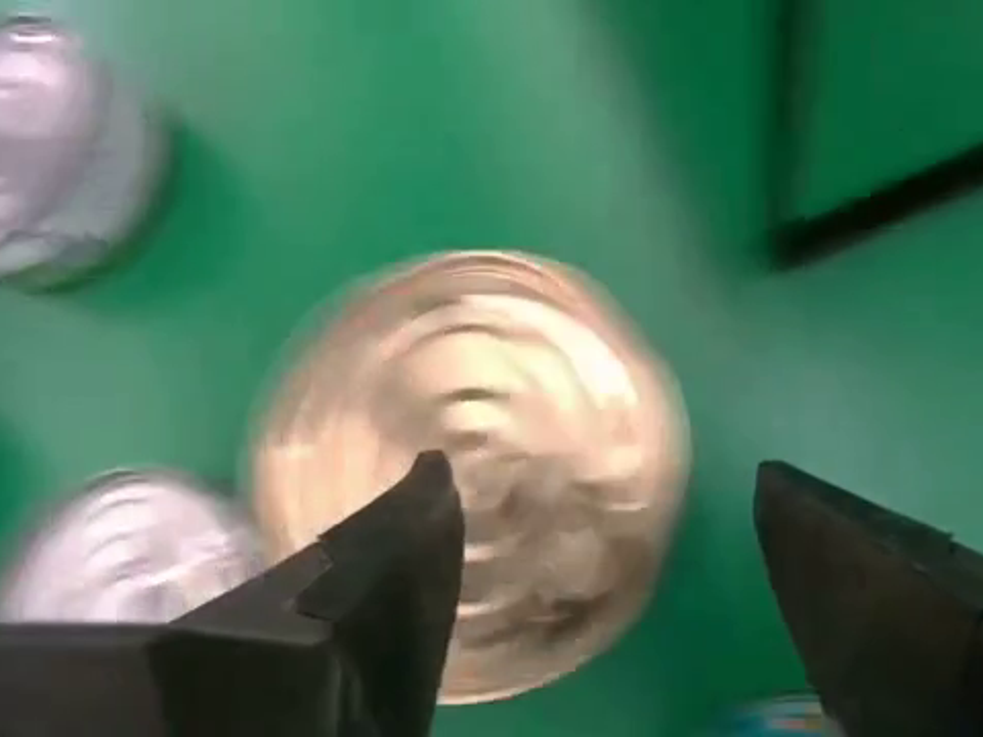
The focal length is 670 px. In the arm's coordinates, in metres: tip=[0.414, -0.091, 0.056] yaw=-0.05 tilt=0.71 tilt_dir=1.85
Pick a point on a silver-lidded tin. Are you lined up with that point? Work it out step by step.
Silver-lidded tin: at (25, 152)
Where the gripper would land if lowered straight down: (626, 492)
Offset right in the picture ≈ -0.187 m
Offset up in the picture ≈ 0.111 m
Picture right, in the arm's axes = (cos(yaw), sin(yaw)) = (cos(-0.05), sin(-0.05)) = (0.999, -0.050)
Picture up, in the arm's axes = (-sin(yaw), cos(yaw)) = (0.050, 0.999)
Move = offset right × picture right + offset up × picture up = -0.187 × (0.999, -0.050) + 0.111 × (0.050, 0.999) = (-0.181, 0.120) m
Goal = tip + move = (0.414, -0.091) + (-0.181, 0.120) = (0.233, 0.029) m
Length of the move = √((-0.181)² + 0.120²) = 0.217 m
Lined up (within 0.02 m)? 0.217 ≥ 0.02, so no
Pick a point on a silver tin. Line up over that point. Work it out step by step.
Silver tin: at (144, 549)
Where the gripper would land if lowered straight down: (626, 492)
Offset right in the picture ≈ -0.116 m
Offset up in the picture ≈ -0.009 m
Picture right, in the arm's axes = (cos(yaw), sin(yaw)) = (cos(-0.05), sin(-0.05)) = (0.999, -0.050)
Picture up, in the arm's axes = (-sin(yaw), cos(yaw)) = (0.050, 0.999)
Move = offset right × picture right + offset up × picture up = -0.116 × (0.999, -0.050) + (-0.009) × (0.050, 0.999) = (-0.116, -0.003) m
Goal = tip + move = (0.414, -0.091) + (-0.116, -0.003) = (0.298, -0.094) m
Length of the move = √((-0.116)² + (-0.003)²) = 0.116 m
Lined up to begin with (within 0.02 m)? 0.116 ≥ 0.02, so no
